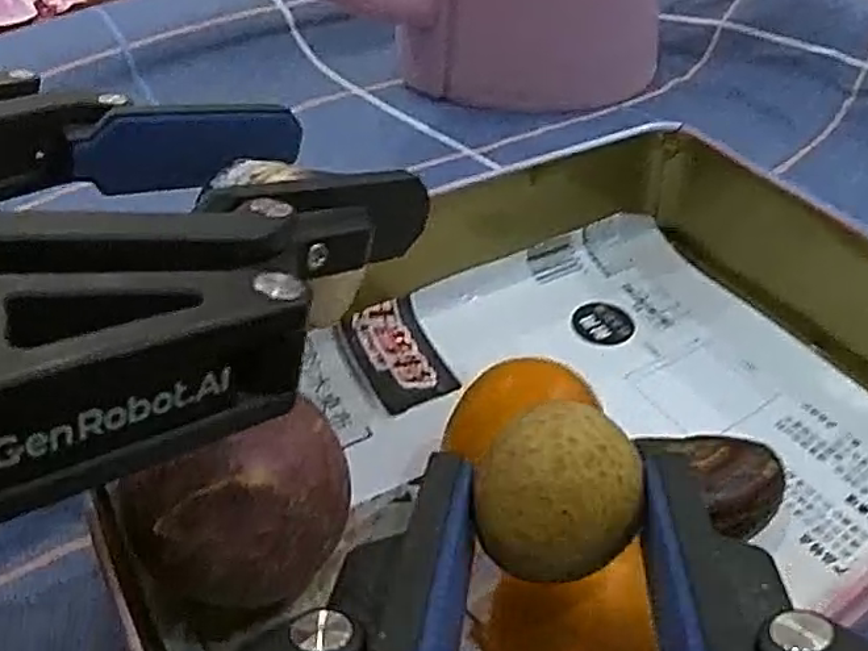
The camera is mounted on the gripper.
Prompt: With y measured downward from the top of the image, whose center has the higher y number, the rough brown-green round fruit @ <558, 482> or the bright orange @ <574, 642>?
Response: the bright orange

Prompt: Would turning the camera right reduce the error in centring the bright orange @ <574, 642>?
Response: yes

